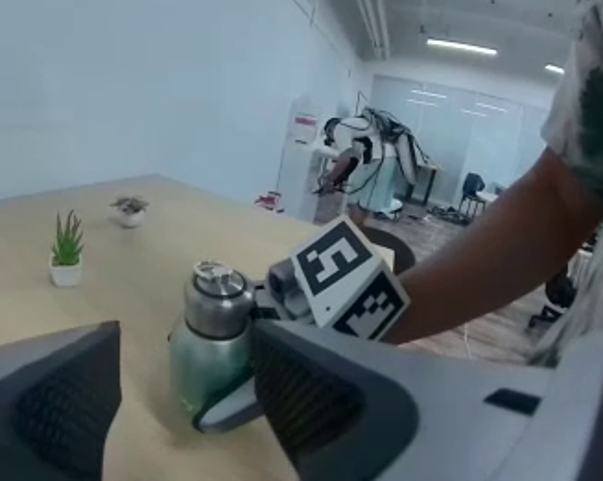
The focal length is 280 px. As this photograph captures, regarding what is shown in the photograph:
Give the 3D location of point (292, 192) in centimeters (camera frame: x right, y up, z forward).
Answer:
(-8.0, 47.0, 281.2)

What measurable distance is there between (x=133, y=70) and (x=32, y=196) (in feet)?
2.135

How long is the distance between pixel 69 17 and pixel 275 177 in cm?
225.1

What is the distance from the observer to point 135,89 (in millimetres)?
873

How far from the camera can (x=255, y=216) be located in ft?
2.989

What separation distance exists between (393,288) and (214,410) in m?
0.159

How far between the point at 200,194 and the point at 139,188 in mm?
237

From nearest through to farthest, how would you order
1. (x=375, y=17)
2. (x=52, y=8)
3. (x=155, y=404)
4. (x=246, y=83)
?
1. (x=155, y=404)
2. (x=52, y=8)
3. (x=246, y=83)
4. (x=375, y=17)

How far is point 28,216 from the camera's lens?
1.602 ft

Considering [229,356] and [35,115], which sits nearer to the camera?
[229,356]

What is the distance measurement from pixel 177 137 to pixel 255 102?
84.9cm

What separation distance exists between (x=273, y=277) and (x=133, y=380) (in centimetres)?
22.4

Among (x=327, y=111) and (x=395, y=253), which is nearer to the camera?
(x=395, y=253)

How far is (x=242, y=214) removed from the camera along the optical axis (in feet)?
2.958

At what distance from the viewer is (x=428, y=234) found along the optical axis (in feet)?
13.103

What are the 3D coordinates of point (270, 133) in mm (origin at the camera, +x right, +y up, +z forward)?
(-228, 897, 2266)

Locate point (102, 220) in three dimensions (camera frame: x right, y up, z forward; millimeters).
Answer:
(-510, 36, 601)

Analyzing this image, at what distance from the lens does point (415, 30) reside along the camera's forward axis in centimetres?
486.9

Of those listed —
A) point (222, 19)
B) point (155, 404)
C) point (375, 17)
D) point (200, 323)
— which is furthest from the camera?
point (375, 17)

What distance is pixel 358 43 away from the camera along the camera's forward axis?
15.468 ft

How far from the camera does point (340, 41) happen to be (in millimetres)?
3502

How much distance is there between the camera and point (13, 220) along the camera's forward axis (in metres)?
0.449

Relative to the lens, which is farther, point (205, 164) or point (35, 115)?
point (205, 164)
